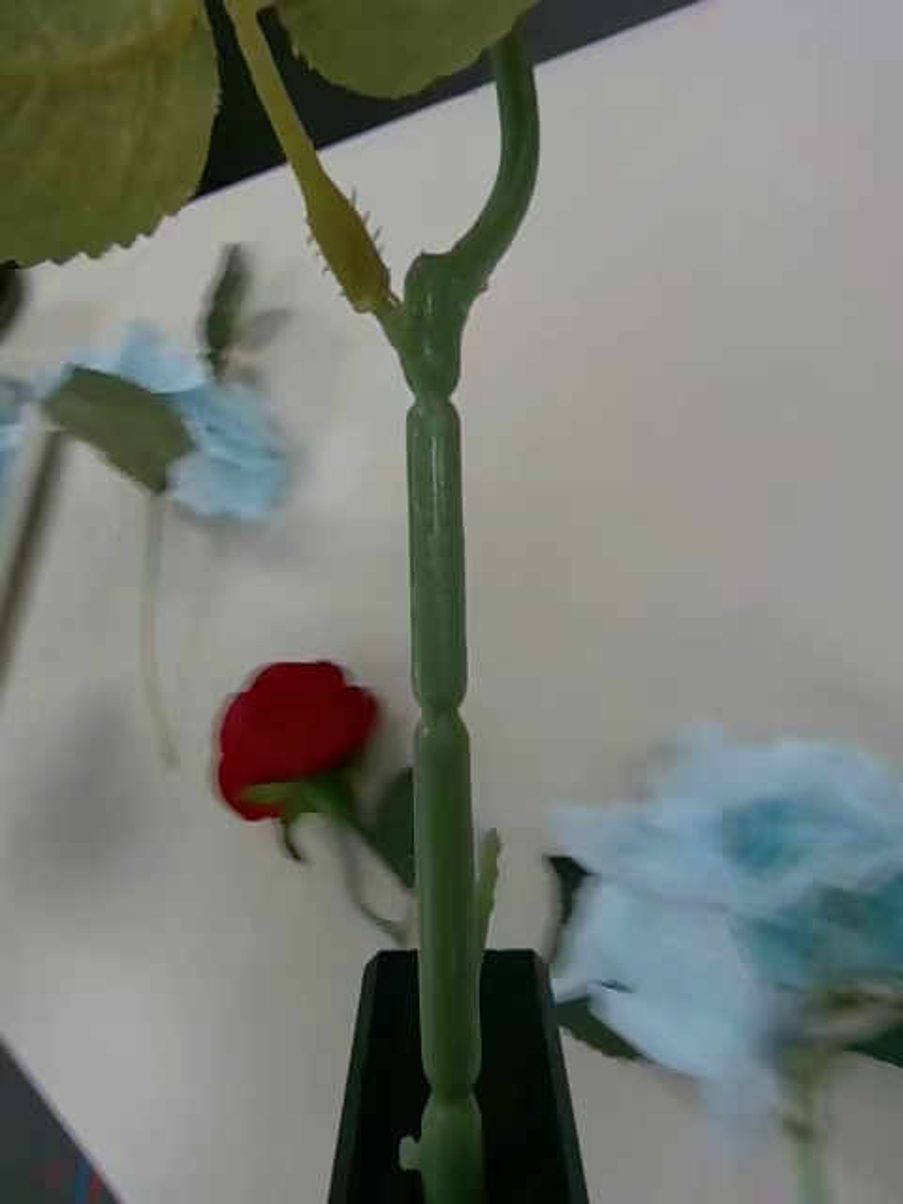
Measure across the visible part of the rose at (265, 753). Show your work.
Actual size ≈ 8.2 cm
Edges: (224, 796), (343, 676)
Size in pixels = √((343 - 224)² + (796 - 676)²) = 169 px
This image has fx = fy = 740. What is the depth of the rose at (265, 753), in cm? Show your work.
Depth = focal length · actual size / size in pixels = 740 · 8.2 / 169 = 35.9 cm
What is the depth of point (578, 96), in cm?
40.0
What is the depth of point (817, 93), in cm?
31.7
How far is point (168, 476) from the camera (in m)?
0.458
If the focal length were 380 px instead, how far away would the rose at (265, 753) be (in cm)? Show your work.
Depth = focal length · actual size / size in pixels = 380 · 8.2 / 169 = 18.4 cm
